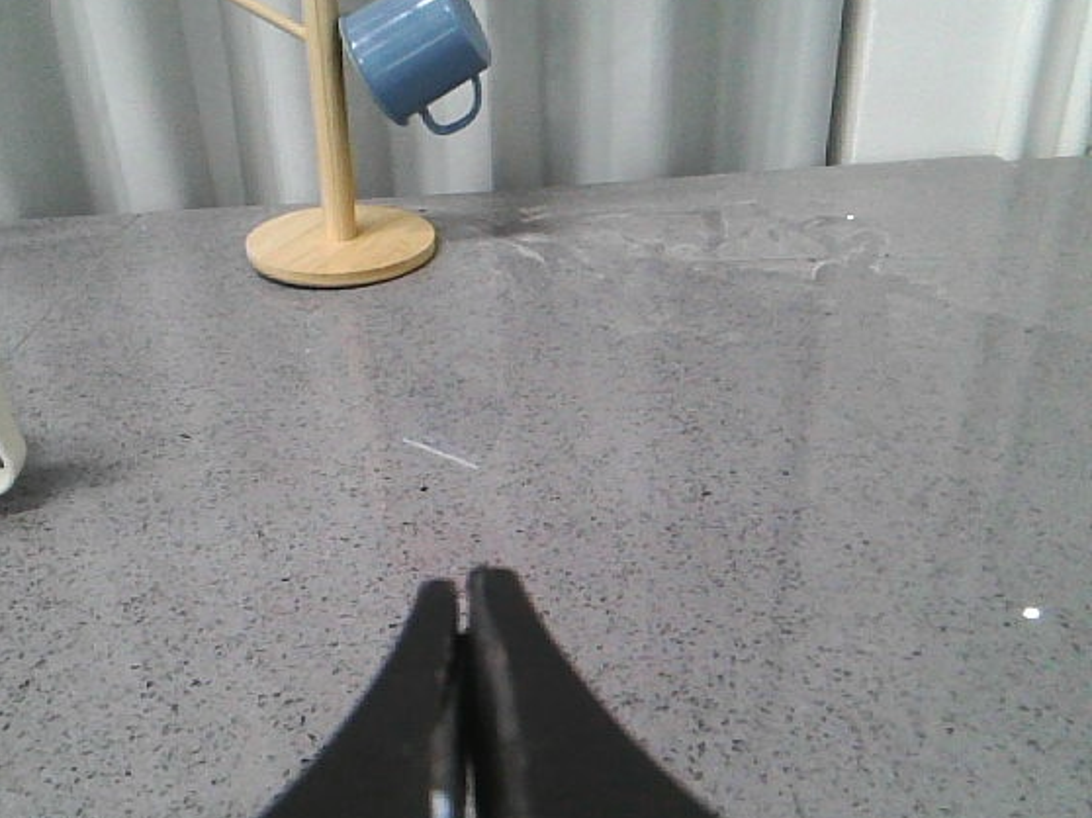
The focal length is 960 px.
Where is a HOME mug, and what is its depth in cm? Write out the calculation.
Pixel: (415, 42)
Edge pixels: (370, 91), (480, 28)
Apparent size = sqrt((480 - 370)^2 + (91 - 28)^2) = 127 px
Real size ≈ 7.7 cm
Distance = focal length * real size / apparent size = 960 * 7.7 / 127 = 58.2 cm
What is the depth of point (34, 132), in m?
0.754
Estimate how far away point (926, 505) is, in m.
0.361
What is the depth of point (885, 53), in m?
0.726
